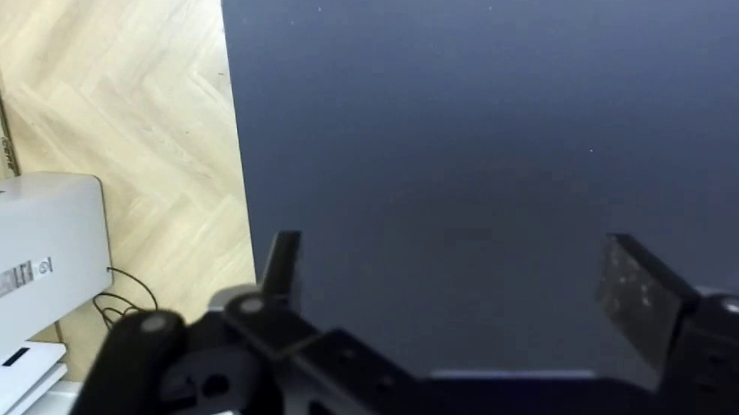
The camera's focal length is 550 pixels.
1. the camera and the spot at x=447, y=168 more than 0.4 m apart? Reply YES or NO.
YES.
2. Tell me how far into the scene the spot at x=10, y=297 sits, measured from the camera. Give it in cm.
119.2 cm.
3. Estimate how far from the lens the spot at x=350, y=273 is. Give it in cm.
60.6 cm.
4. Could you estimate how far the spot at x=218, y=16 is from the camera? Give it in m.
1.282 m.
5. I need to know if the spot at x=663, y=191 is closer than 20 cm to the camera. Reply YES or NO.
NO.
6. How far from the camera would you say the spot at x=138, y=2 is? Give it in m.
1.311 m.
